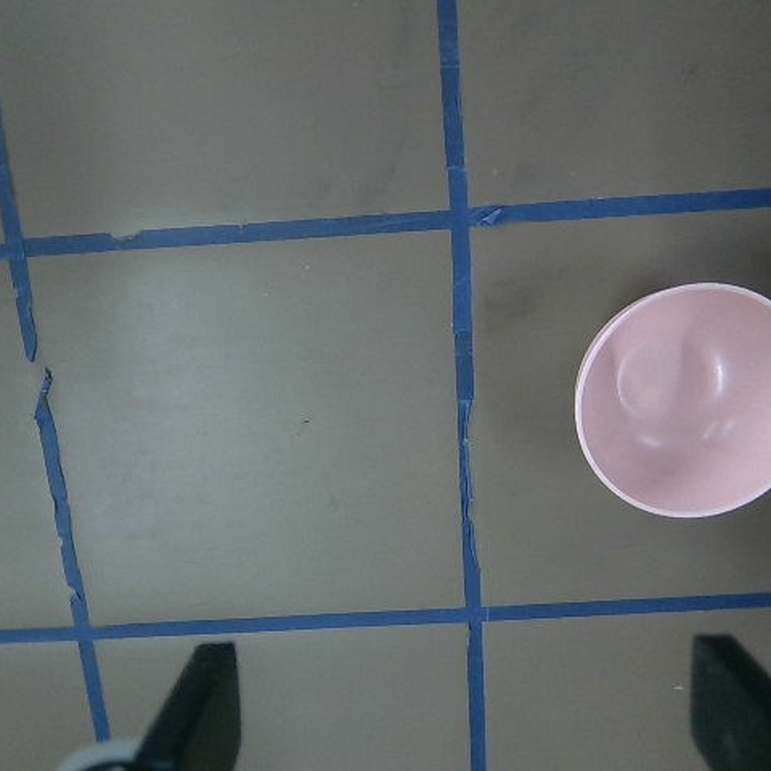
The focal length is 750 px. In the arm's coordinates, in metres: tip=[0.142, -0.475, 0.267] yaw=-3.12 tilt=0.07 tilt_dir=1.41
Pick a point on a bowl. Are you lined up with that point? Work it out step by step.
Bowl: pixel (699, 378)
Going straight down, the gripper lands at: (435, 407)
Gap right in the picture ≈ 0.145 m
Gap up in the picture ≈ 0.015 m
Picture right, in the arm's axes = (cos(yaw), sin(yaw)) = (cos(-3.12), sin(-3.12)) = (-1.000, -0.022)
Picture up, in the arm's axes = (-sin(yaw), cos(yaw)) = (0.022, -1.000)
Move = gap right × picture right + gap up × picture up = 0.145 × (-1.000, -0.022) + 0.015 × (0.022, -1.000) = (-0.145, -0.018) m
New position = tip + move = (0.142, -0.475) + (-0.145, -0.018) = (-0.003, -0.493) m
Distance to move = √((-0.145)² + (-0.018)²) = 0.146 m
Lined up (within 0.02 m)? 0.146 ≥ 0.02, so no
